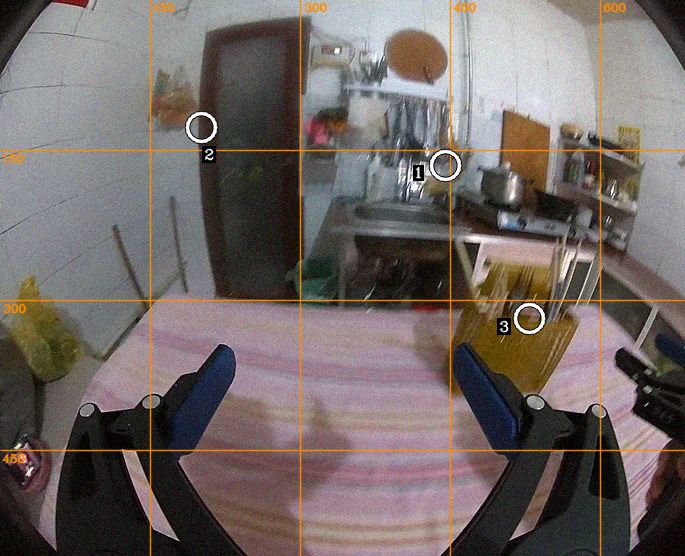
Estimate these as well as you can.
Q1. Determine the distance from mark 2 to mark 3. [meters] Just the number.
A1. 1.72

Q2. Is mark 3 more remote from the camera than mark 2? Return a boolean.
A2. False

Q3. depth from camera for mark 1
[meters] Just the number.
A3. 1.33

